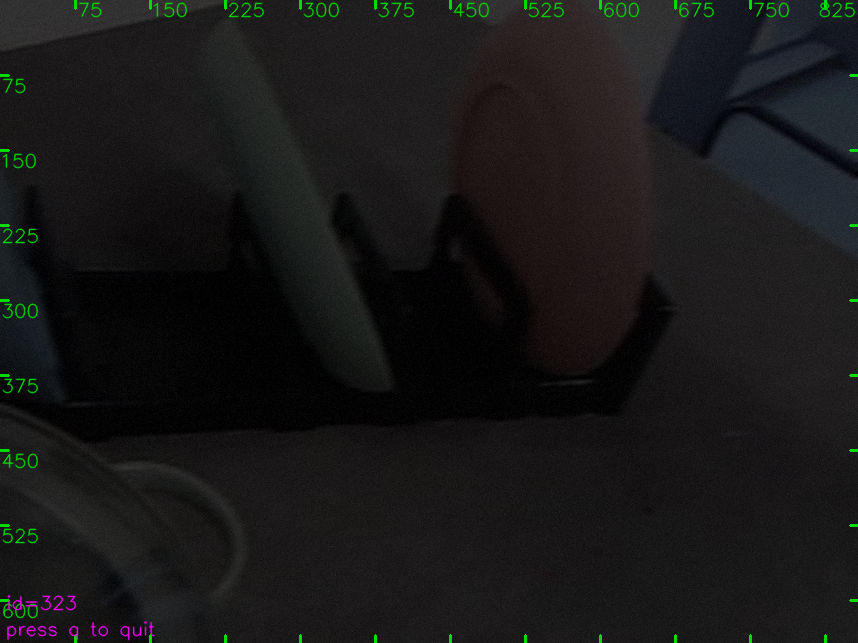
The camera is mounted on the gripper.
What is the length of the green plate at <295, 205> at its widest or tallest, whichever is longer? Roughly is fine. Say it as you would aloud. seven inches
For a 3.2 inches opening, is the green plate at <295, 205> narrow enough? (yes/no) yes
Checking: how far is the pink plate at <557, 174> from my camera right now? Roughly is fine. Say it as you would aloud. twenty-four inches
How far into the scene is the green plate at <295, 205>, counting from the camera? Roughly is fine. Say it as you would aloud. twenty-three inches
